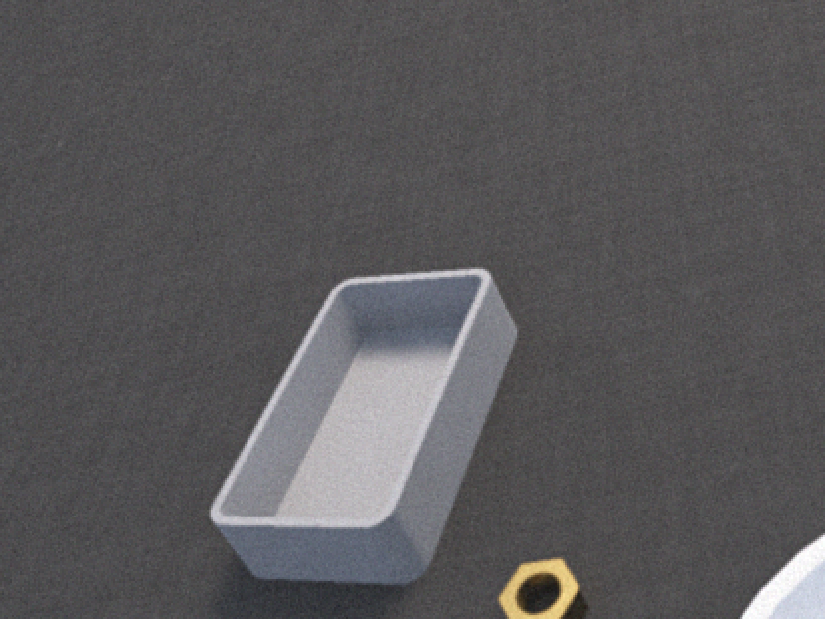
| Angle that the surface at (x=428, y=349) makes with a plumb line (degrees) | 90 |
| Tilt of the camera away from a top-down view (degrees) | 54 |
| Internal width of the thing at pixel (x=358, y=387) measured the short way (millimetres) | 38 |
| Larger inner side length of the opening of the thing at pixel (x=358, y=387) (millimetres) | 66 |
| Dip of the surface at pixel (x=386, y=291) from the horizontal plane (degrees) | 88 |
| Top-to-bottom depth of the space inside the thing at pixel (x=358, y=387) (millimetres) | 16 |
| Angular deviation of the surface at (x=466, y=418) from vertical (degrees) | 0 |
